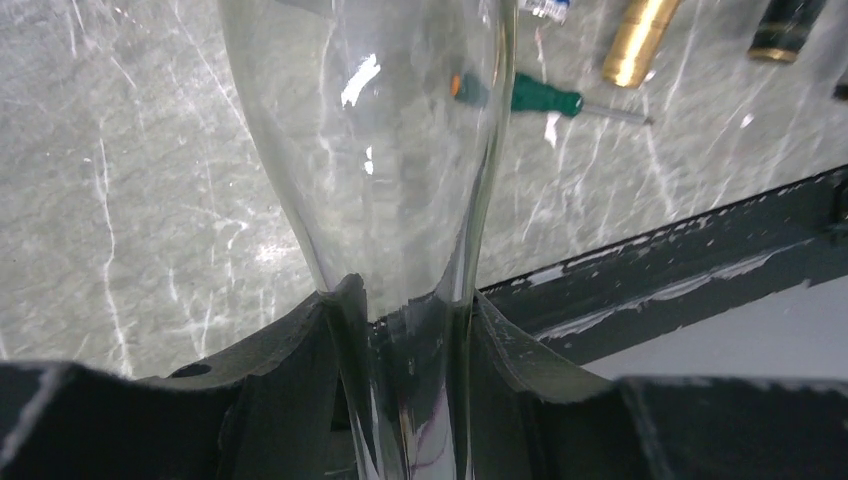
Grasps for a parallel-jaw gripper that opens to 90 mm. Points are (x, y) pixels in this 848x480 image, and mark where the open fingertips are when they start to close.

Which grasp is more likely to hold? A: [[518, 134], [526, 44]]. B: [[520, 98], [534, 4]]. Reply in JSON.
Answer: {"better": "A", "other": "finger_hits_object"}

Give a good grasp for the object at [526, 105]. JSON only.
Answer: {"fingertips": [[537, 125], [548, 65]]}

